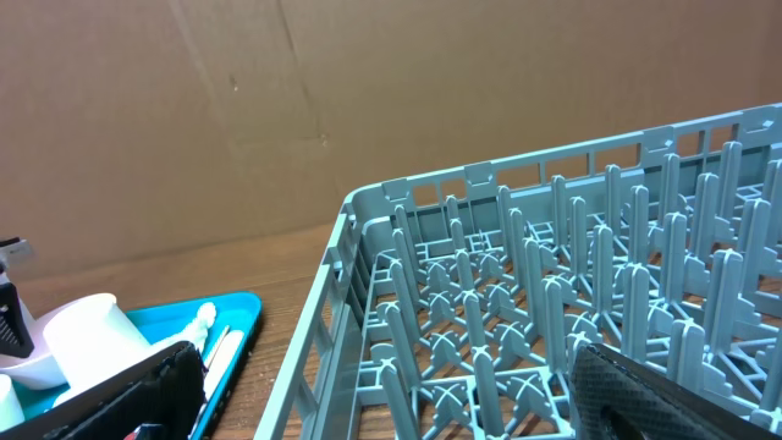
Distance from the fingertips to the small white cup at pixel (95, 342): thirty-seven centimetres.
